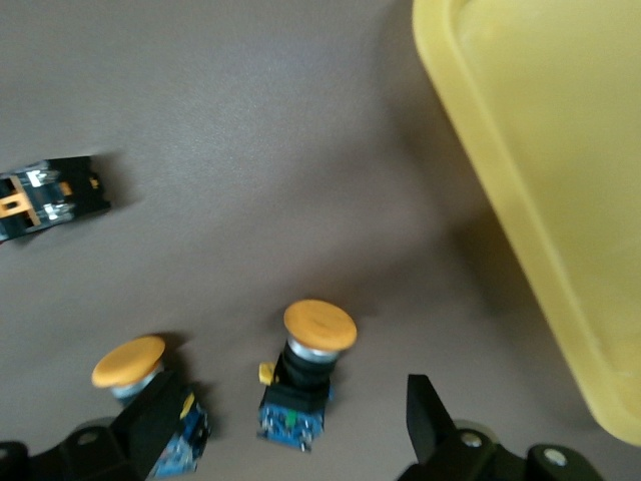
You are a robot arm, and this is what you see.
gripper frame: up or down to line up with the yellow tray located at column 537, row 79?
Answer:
up
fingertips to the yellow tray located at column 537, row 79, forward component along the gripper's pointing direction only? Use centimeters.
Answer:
3.1
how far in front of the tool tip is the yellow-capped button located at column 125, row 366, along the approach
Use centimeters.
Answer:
4.1
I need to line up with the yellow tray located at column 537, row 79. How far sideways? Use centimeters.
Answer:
11.1 right
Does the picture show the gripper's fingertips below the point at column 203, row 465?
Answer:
no
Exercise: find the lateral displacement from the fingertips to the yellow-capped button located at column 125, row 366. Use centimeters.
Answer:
9.4 left
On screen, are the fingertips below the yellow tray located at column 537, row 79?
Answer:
yes
